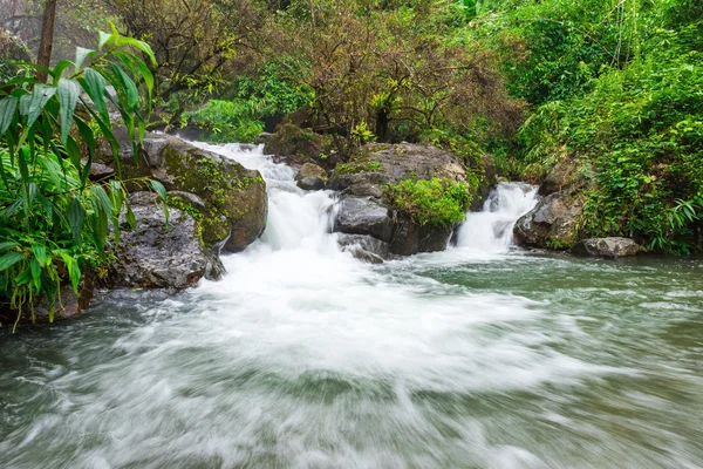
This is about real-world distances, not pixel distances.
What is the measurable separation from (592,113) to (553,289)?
6009 millimetres

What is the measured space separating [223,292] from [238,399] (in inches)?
89.4

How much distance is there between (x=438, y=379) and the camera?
2.38 metres

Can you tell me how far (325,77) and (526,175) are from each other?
19.1ft

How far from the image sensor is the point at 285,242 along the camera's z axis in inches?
264

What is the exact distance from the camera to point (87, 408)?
6.53 feet

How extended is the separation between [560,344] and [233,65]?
12.2 meters

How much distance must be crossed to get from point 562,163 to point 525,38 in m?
5.04

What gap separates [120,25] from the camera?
11250 mm

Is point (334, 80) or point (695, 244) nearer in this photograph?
point (695, 244)

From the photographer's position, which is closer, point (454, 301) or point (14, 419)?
point (14, 419)

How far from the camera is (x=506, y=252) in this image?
24.6 feet

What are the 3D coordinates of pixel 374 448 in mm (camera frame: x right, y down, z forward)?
(103, 964, 1718)

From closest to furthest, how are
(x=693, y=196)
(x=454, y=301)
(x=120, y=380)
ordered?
(x=120, y=380), (x=454, y=301), (x=693, y=196)

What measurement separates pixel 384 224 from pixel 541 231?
3245mm

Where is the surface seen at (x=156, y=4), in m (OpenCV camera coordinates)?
(-4.61, -5.44, 8.99)

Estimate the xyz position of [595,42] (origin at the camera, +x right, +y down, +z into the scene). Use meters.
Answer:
(6.84, -5.36, 10.66)

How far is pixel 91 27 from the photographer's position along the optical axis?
13.0m

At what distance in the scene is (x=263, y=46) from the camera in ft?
36.7

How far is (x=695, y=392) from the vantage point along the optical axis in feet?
7.04

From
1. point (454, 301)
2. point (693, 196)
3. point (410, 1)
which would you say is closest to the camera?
point (454, 301)

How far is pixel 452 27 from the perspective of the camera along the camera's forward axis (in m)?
14.7

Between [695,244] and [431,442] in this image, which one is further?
[695,244]
